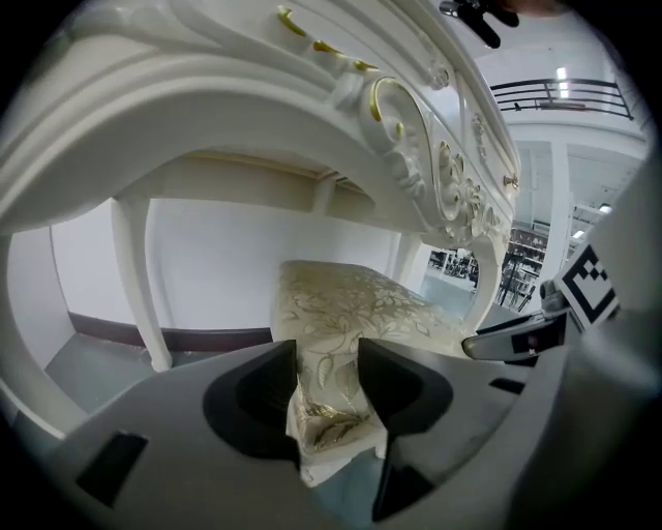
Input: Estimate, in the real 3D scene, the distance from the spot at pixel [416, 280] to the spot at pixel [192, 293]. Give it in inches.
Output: 41.7 inches or so.
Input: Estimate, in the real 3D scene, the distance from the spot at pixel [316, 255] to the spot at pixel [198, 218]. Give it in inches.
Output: 15.5 inches or so.
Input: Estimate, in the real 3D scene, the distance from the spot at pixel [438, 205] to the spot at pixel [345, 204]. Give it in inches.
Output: 14.2 inches or so.
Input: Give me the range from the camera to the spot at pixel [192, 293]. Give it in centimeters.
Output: Around 41.0 centimeters.
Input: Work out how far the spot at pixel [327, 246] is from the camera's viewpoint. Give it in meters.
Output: Looks like 0.571 meters.
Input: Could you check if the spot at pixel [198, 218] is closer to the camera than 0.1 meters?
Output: nope
